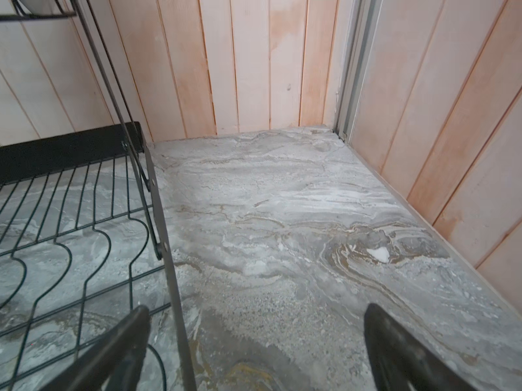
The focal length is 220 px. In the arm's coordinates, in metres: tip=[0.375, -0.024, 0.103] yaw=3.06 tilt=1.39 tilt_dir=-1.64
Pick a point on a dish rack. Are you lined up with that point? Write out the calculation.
Dish rack: at (63, 240)
Spot straight below the gripper: (261, 385)
Gap right in the image ≈ -0.225 m
Gap up in the image ≈ 0.128 m
Image right, in the arm's axes = (cos(yaw), sin(yaw)) = (cos(3.06), sin(3.06)) = (-0.997, 0.082)
Image up, in the arm's axes = (-sin(yaw), cos(yaw)) = (-0.082, -0.997)
Move = gap right · image right + gap up · image up = -0.225 · (-0.997, 0.082) + 0.128 · (-0.082, -0.997) = (0.214, -0.146) m
Target = tip + move = (0.375, -0.024) + (0.214, -0.146) = (0.589, -0.170) m
Length of the move = √(0.214² + (-0.146)²) = 0.259 m
Lined up (within 0.02 m)? 0.259 ≥ 0.02, so no
